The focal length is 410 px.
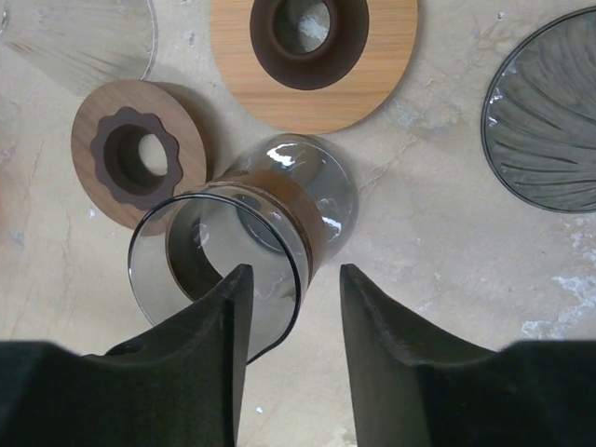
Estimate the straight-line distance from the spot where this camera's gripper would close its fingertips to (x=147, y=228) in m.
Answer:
0.06

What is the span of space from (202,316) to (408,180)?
0.625ft

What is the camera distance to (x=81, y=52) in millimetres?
279

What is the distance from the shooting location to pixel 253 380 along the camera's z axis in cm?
33.0

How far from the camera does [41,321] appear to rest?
36.9cm

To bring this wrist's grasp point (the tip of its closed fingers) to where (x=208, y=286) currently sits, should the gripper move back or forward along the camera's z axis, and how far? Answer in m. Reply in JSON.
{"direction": "forward", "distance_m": 0.044}

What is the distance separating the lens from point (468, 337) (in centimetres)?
27.6

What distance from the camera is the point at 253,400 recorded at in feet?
1.11

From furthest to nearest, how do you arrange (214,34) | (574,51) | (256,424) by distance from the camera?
(256,424)
(214,34)
(574,51)

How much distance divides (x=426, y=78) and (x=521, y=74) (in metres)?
0.05

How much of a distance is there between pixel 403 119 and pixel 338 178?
5.4 cm

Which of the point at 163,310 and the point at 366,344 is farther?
the point at 163,310

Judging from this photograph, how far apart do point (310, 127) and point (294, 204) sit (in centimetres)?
8.9

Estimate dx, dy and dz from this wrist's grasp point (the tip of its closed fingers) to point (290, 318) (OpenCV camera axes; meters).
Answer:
(-0.002, 0.020, 0.010)

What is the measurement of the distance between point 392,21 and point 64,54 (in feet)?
0.73

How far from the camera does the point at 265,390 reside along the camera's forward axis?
13.02 inches

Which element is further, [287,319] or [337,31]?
[337,31]

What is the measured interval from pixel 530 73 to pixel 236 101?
0.568 feet

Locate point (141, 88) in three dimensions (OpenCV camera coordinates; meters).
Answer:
(-0.096, -0.083, 0.249)

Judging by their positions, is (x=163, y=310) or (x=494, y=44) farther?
(x=494, y=44)

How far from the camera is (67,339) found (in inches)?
14.48

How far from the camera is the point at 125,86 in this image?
251 millimetres

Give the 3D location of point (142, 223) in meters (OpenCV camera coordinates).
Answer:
(-0.060, 0.000, 0.155)

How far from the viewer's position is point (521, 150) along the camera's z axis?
23.1cm

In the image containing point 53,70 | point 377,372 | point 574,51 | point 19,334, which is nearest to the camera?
point 377,372

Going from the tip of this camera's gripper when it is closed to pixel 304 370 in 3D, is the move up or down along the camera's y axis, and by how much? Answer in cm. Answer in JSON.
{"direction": "down", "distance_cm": 9.8}

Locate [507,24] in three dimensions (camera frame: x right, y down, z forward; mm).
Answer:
(113, -107, 217)
